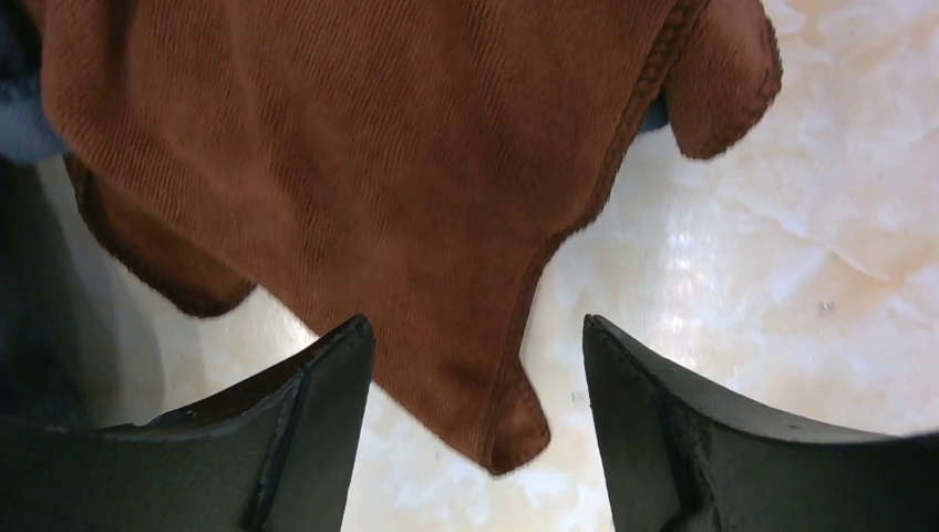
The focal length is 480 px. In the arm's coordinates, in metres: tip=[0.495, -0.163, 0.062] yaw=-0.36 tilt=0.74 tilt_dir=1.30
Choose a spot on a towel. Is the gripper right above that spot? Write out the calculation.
Towel: at (363, 146)
Going straight down, the gripper lands at: (482, 311)
Error right in the picture ≈ -0.030 m
Error up in the picture ≈ 0.054 m
Picture right, in the arm's axes = (cos(yaw), sin(yaw)) = (cos(-0.36), sin(-0.36)) = (0.936, -0.352)
Picture up, in the arm's axes = (-sin(yaw), cos(yaw)) = (0.352, 0.936)
Move = error right × picture right + error up × picture up = -0.030 × (0.936, -0.352) + 0.054 × (0.352, 0.936) = (-0.009, 0.061) m
Goal = tip + move = (0.495, -0.163) + (-0.009, 0.061) = (0.486, -0.102) m
Length of the move = √((-0.009)² + 0.061²) = 0.062 m
Lined up (within 0.02 m)? 0.062 ≥ 0.02, so no
